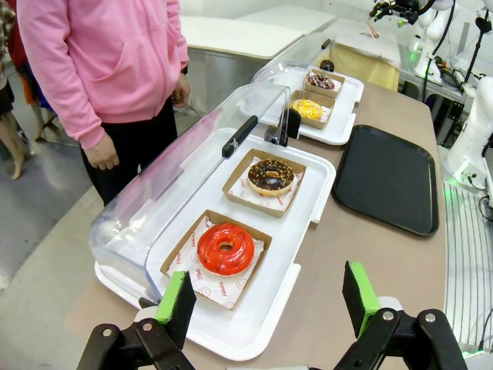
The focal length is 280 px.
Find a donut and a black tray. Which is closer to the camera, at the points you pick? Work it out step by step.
Donut: at (225, 247), depth ≈ 45.5 cm
Black tray: at (386, 181), depth ≈ 61.6 cm
Comparison: 45.5 < 61.6
Closer to the camera: donut
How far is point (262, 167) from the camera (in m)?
0.586
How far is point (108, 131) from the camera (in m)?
0.728
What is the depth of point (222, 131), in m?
0.398
